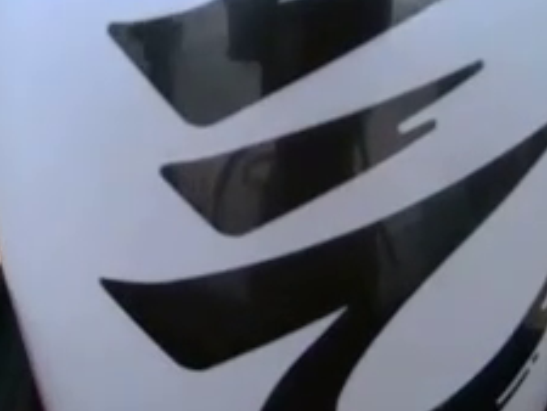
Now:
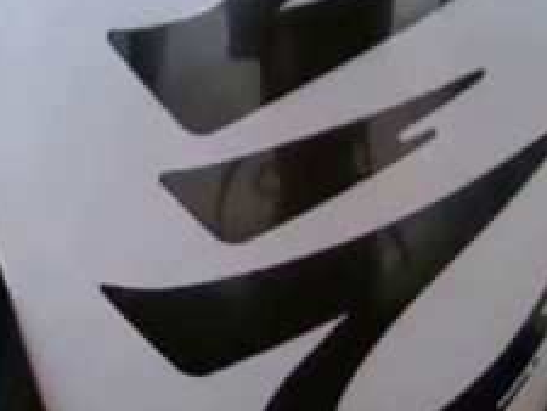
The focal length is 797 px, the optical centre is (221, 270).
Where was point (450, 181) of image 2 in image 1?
moved
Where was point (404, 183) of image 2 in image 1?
moved
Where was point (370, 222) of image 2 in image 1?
moved
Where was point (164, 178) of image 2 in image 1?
moved
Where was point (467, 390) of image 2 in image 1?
on the gripper
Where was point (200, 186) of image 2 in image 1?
moved
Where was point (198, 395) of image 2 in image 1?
moved
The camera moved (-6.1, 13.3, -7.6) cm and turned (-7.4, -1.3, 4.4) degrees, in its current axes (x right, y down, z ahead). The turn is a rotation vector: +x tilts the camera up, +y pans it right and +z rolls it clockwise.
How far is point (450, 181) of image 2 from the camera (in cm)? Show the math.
Match in image 1: it moved, so can't triangulate
Estimated depth ≈ 6.5 cm
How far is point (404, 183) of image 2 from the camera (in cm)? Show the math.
Match in image 1: it moved, so can't triangulate
Estimated depth ≈ 6.5 cm
